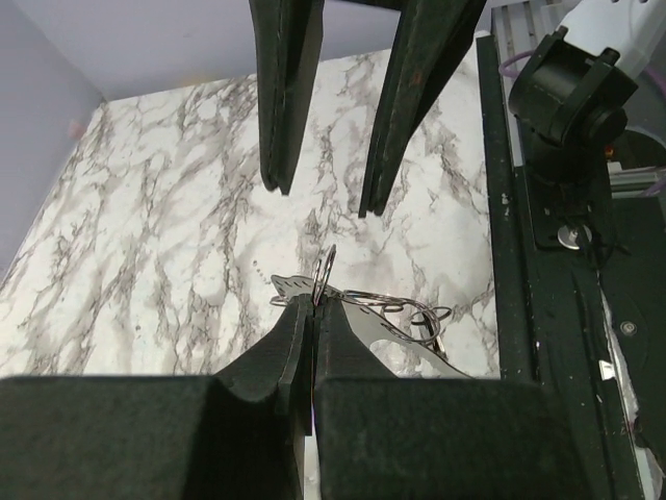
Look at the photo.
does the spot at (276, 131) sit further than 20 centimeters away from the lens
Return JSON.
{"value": false}
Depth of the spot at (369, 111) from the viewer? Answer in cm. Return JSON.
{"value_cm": 57.3}
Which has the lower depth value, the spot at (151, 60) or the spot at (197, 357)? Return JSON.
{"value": "spot at (197, 357)"}
